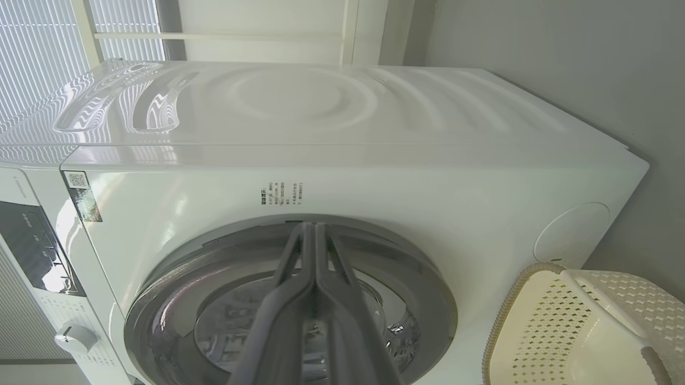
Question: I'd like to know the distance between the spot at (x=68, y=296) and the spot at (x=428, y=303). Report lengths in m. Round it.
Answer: 0.50 m

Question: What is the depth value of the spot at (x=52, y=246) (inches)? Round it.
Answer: 15 in

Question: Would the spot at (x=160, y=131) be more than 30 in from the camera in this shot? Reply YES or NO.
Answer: NO

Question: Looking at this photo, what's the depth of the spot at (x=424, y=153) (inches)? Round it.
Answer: 16 in

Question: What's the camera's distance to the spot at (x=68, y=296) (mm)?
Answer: 419 mm

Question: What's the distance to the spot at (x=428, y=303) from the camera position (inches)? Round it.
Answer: 18 in

